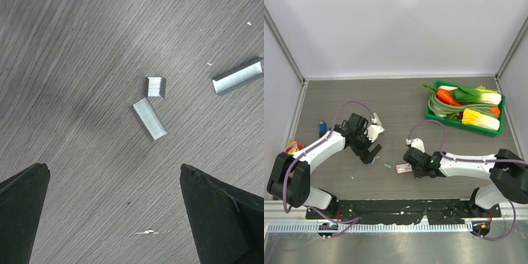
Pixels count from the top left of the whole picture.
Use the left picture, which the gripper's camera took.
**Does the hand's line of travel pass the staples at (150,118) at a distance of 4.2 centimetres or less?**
yes

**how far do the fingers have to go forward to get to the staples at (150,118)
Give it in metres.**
~0.04 metres

